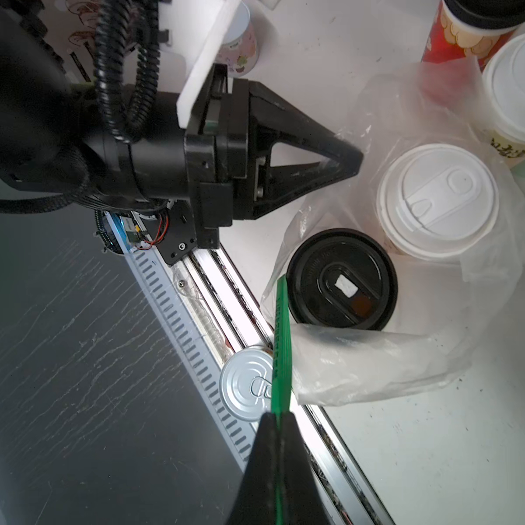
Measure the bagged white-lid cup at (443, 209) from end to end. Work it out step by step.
Physical span ~ 8.4 cm
Opposite edges: (400, 156), (472, 245)
Span in the image = sqrt((472 - 400)**2 + (245 - 156)**2) = 114 px
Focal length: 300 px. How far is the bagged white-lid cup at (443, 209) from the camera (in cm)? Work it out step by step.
Distance = focal length * physical span / span in the image = 300 * 8.4 / 114 = 22.1 cm
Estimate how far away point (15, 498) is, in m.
0.42
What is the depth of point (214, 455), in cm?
39.6
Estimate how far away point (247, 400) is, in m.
0.34
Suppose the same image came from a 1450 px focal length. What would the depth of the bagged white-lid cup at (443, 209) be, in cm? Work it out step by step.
Distance = focal length * physical span / span in the image = 1450 * 8.4 / 114 = 106.8 cm
